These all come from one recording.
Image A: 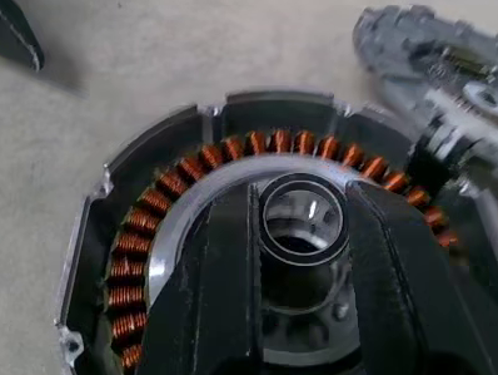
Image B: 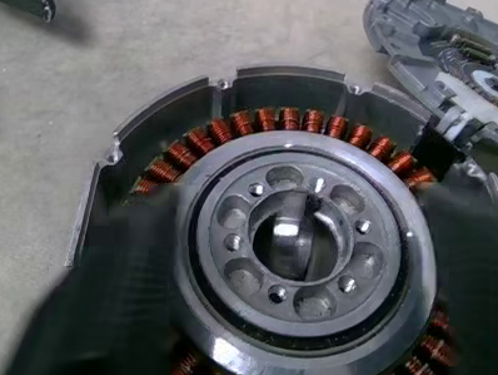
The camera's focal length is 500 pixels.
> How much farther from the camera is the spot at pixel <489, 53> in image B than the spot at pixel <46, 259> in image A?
3.3 cm.
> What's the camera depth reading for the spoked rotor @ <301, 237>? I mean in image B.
11.3 cm.
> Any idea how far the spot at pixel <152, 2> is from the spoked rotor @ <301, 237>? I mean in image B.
12.3 cm.
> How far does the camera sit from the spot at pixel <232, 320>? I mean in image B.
9.9 cm.
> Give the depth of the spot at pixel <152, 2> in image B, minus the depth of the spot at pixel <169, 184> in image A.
6.6 cm.
